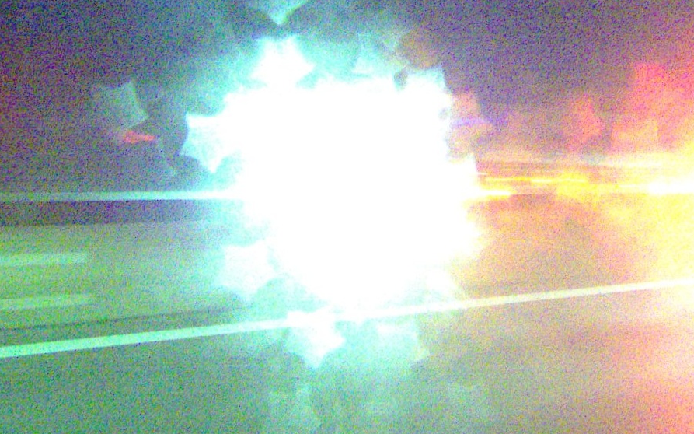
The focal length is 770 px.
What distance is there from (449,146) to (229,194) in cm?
1471

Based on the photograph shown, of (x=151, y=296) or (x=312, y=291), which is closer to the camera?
(x=151, y=296)

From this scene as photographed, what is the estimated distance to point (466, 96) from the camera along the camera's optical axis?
24.3 meters

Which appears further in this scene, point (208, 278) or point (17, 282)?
point (208, 278)

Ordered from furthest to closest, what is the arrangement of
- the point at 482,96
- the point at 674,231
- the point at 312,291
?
the point at 482,96 → the point at 312,291 → the point at 674,231

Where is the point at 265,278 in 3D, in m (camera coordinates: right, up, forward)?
(-0.79, -0.56, 7.54)

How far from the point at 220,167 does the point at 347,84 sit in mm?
35213

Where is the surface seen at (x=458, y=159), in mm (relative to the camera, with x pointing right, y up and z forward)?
(3539, 1756, 24173)

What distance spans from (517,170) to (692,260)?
2106cm

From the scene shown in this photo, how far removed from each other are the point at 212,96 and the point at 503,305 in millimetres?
50337

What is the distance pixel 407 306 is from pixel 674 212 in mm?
2771

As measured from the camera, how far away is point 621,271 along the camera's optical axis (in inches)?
221

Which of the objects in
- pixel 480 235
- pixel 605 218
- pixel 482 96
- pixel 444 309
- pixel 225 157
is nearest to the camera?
pixel 605 218

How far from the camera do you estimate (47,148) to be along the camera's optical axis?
3960 centimetres

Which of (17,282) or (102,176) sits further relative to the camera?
(102,176)

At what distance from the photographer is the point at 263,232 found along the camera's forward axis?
7622 mm

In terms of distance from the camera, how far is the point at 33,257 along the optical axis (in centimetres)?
665

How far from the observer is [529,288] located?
27.0ft

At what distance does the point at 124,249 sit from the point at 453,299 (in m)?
3.17

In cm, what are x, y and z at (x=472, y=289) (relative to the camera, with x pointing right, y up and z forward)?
(135, -74, 827)

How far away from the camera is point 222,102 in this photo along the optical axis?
55762 millimetres

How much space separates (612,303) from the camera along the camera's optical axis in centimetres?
559

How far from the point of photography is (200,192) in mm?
10211
